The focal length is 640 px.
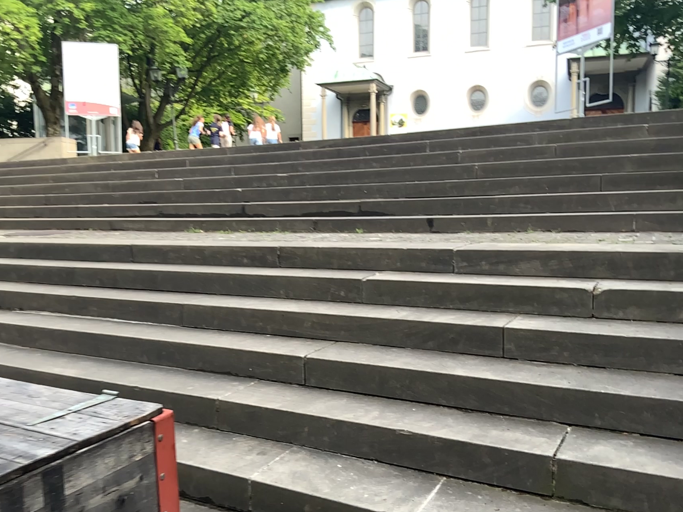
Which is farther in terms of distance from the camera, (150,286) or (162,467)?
(150,286)

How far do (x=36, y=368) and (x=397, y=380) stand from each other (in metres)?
2.16

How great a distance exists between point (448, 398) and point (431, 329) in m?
0.52

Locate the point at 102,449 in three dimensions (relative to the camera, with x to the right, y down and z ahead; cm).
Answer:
(-53, 43, 140)

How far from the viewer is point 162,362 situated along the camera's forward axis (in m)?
3.34

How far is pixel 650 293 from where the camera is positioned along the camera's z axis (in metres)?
2.89

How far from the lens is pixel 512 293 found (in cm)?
320

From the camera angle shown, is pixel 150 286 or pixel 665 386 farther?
pixel 150 286

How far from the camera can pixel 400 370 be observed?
9.36 feet

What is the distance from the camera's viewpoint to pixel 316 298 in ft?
11.9

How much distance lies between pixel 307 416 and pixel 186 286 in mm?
1759

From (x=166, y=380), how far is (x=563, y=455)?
1874 millimetres

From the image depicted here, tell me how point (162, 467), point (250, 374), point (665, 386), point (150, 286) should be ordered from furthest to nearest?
point (150, 286) → point (250, 374) → point (665, 386) → point (162, 467)

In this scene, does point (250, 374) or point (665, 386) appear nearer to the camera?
point (665, 386)

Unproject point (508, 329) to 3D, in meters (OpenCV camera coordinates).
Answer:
(0.76, 0.33, 2.92)

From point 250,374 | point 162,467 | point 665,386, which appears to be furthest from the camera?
point 250,374

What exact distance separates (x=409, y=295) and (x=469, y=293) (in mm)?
316

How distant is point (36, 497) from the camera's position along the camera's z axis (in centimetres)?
126

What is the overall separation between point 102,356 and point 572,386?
2451 millimetres

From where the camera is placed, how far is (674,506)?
2029 mm

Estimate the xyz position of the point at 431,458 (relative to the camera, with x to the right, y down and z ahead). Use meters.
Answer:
(0.33, 0.76, 2.40)

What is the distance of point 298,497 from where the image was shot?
229cm

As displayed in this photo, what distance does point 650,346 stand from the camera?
258cm
